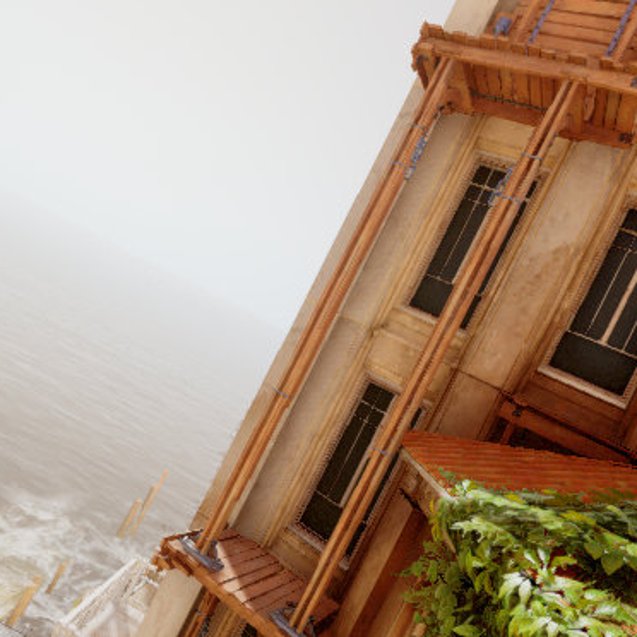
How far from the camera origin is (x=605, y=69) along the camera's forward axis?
6.42 meters

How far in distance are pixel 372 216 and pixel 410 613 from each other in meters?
4.70

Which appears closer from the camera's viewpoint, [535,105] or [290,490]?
[535,105]

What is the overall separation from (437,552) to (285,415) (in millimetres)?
3458

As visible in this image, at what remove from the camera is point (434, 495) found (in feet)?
19.9

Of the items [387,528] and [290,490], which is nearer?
[387,528]

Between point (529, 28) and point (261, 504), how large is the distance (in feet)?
27.4

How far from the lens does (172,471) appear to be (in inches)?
2201

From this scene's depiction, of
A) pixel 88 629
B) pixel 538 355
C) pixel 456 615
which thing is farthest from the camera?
pixel 88 629

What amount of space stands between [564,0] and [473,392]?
599 cm

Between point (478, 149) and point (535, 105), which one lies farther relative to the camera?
point (478, 149)

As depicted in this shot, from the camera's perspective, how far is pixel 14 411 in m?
51.0

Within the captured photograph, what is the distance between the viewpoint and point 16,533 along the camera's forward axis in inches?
1246

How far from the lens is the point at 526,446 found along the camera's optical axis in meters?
7.40

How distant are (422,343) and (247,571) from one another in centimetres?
409

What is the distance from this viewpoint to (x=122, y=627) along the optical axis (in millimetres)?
11163

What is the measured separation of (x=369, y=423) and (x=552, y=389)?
271 centimetres

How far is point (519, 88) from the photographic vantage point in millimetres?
7517

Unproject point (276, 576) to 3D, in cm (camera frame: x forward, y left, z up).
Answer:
(758, 59, -364)

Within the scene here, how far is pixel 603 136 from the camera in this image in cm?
742

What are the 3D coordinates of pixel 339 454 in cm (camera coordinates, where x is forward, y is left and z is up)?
(863, -34, -218)

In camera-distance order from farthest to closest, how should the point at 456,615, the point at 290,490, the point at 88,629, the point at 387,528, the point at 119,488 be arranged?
the point at 119,488 > the point at 88,629 > the point at 290,490 > the point at 387,528 > the point at 456,615

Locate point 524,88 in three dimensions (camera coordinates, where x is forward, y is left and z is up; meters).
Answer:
(7.46, -2.74, 3.05)
